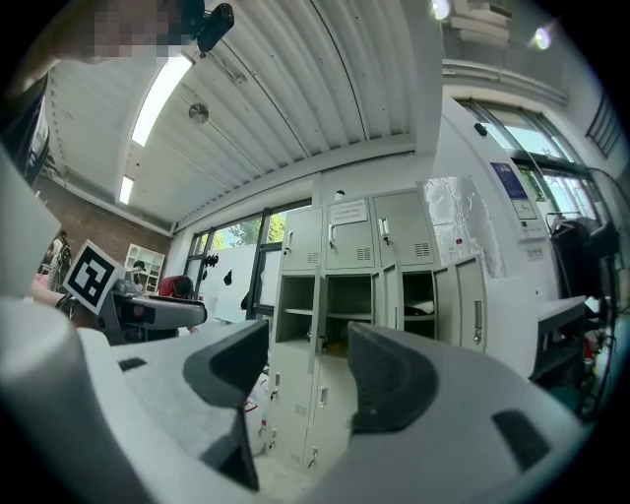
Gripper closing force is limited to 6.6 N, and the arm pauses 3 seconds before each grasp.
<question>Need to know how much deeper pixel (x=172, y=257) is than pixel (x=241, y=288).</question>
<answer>3.4 feet</answer>
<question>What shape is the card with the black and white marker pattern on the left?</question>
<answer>It is square.</answer>
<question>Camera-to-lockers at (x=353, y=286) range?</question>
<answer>3.6 feet</answer>
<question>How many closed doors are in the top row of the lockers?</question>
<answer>There are three closed doors in the top row.</answer>
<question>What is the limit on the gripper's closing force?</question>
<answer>6.6 N</answer>
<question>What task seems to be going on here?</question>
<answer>A gripper seems to be reaching toward an open locker, perhaps to put something in or take something out.</answer>
